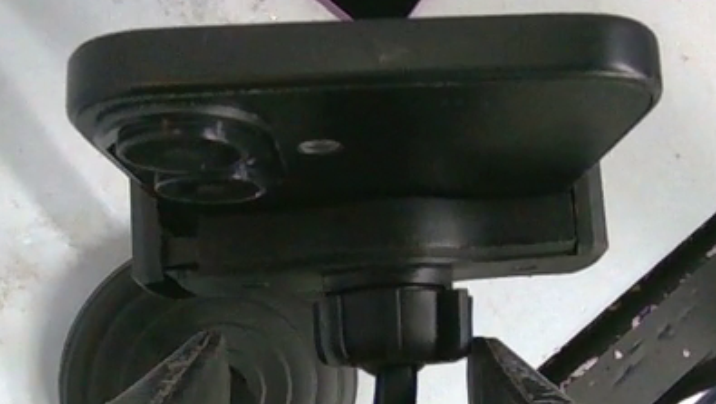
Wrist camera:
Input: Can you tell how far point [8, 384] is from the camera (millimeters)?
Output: About 278mm from the camera.
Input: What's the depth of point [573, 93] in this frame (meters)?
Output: It's about 0.094m away.
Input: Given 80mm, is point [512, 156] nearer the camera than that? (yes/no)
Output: No.
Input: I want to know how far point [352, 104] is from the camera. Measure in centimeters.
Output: Estimated at 9.5cm.
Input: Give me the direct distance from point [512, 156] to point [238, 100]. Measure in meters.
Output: My estimate is 0.042m.
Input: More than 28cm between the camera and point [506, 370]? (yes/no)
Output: No.
